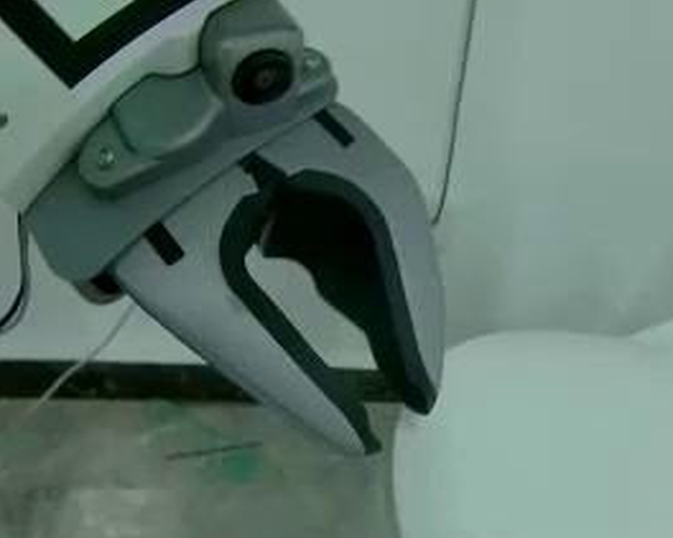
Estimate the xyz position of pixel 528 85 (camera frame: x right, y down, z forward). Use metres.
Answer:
(0.270, -0.298, 0.552)

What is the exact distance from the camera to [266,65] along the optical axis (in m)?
0.118

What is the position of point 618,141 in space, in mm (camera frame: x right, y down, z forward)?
(471, -262, 588)

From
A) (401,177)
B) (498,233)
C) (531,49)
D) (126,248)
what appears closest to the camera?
(126,248)

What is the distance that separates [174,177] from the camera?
0.118 m

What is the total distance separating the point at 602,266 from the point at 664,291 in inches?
7.44

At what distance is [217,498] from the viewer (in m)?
0.521

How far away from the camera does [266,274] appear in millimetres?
632

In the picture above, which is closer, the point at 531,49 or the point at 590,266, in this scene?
the point at 531,49

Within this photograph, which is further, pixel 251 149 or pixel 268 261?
pixel 268 261

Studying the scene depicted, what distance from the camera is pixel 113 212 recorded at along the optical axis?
0.111m

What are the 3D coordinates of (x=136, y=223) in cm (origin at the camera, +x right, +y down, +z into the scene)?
(-5.6, -1.5, 11.2)

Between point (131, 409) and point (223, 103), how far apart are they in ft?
2.223

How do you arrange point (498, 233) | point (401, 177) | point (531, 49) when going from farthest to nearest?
point (498, 233) → point (531, 49) → point (401, 177)

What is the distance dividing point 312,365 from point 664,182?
0.846 m

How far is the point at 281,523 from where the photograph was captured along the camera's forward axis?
498 mm

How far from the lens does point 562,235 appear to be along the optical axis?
664 millimetres

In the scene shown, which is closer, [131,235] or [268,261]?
[131,235]

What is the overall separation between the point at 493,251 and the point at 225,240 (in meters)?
0.629

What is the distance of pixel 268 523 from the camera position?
495 millimetres

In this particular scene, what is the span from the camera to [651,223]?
2.171 ft

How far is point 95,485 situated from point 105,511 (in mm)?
48

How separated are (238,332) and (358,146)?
73 millimetres
